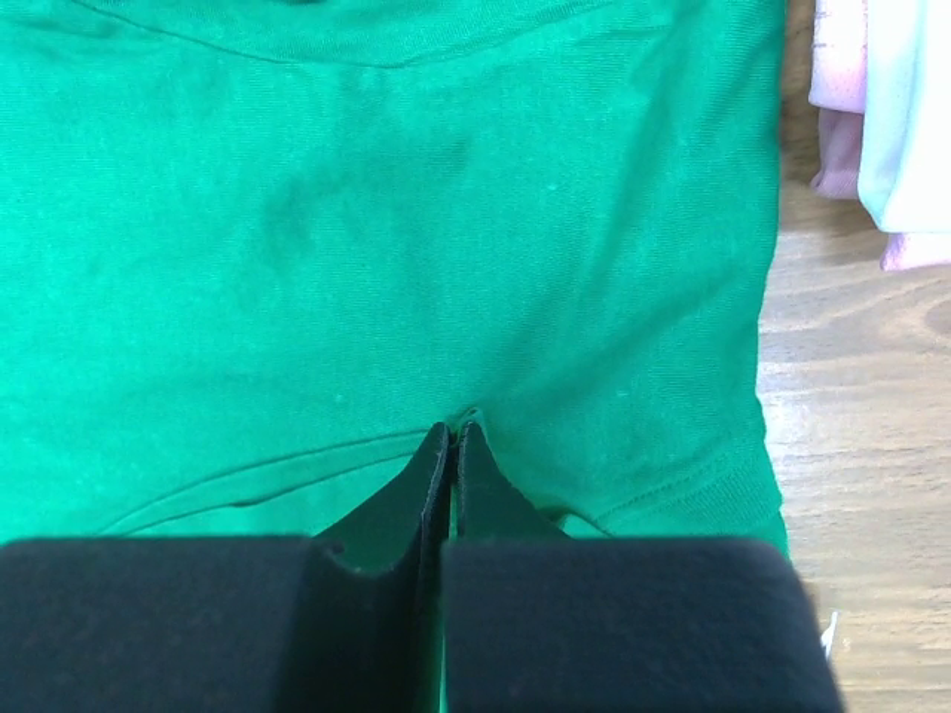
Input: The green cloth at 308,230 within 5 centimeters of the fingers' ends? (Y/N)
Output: N
